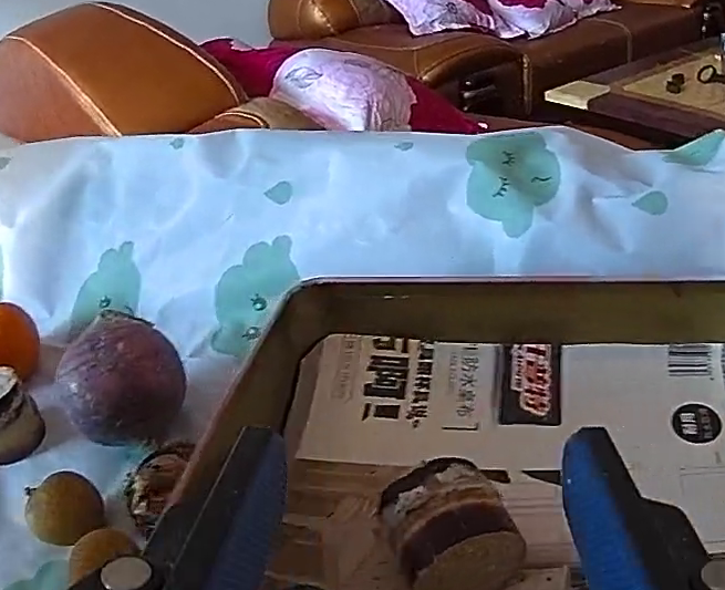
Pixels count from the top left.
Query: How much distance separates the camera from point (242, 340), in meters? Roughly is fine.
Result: 0.30 m.
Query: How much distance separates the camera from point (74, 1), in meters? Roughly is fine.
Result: 2.10 m.
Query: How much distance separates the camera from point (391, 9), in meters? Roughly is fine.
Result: 2.34 m.
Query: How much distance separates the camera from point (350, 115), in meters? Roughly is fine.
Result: 1.31 m.
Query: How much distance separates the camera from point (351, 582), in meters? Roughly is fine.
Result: 0.19 m.
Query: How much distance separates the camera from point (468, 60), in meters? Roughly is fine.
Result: 2.04 m.
